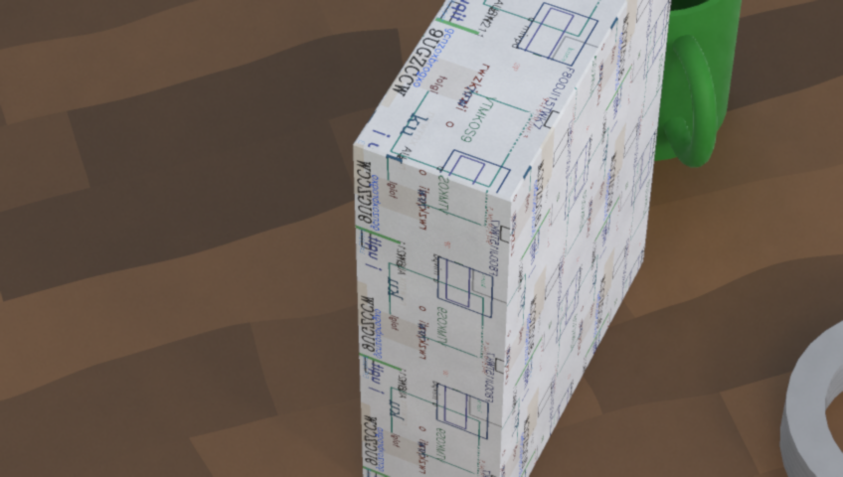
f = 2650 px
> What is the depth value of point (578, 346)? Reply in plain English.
The distance from the camera to point (578, 346) is 107.0 cm.
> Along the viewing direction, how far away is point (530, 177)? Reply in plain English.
The camera is separated from point (530, 177) by 90.0 cm.
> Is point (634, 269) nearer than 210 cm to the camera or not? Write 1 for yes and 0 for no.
1
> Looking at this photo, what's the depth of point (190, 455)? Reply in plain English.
The depth of point (190, 455) is 107.4 cm.
